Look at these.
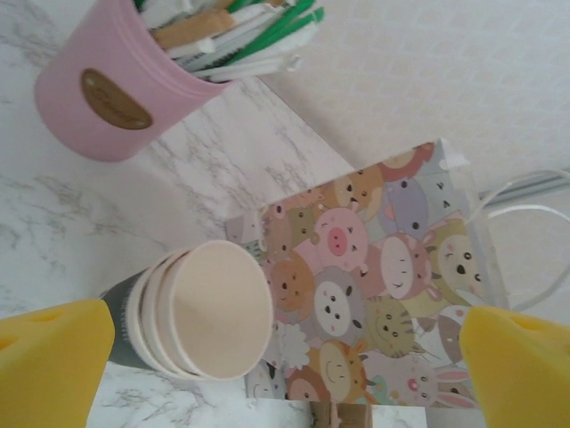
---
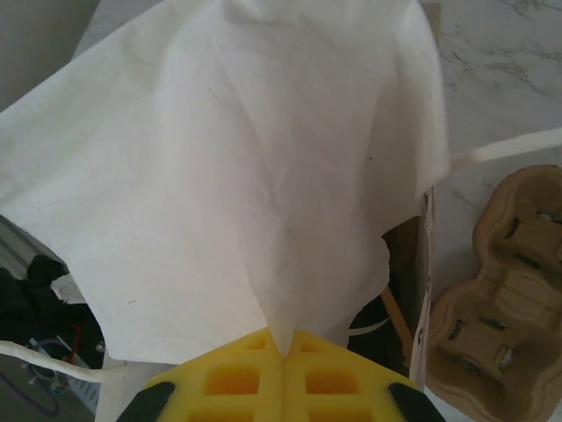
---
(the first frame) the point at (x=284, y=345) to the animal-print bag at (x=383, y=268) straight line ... 0.14 m
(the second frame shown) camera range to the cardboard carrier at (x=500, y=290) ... 0.28 m
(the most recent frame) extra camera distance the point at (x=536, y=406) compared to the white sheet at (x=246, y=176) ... 0.18 m
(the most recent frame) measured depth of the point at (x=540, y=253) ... 0.31 m
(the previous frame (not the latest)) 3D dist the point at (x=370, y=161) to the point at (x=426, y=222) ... 0.57 m
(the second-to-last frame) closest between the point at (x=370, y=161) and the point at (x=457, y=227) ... The point at (x=457, y=227)
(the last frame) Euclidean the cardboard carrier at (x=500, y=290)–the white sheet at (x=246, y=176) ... 0.28 m
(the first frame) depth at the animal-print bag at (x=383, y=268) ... 0.30 m
